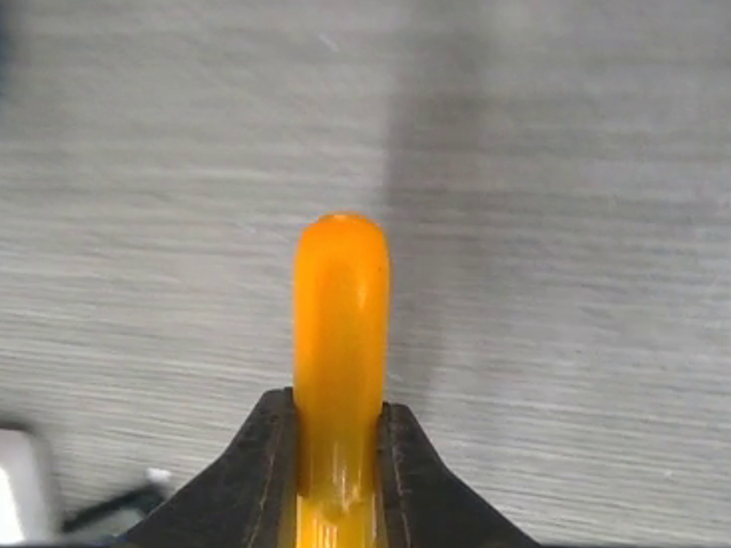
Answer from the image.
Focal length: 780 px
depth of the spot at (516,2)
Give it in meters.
around 0.163 meters
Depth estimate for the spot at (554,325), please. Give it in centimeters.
around 18.2 centimeters
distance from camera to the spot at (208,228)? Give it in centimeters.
around 19.7 centimeters
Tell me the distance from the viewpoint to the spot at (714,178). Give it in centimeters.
around 16.4 centimeters
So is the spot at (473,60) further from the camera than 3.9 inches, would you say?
yes
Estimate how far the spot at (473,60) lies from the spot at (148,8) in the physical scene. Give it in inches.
around 3.0 inches
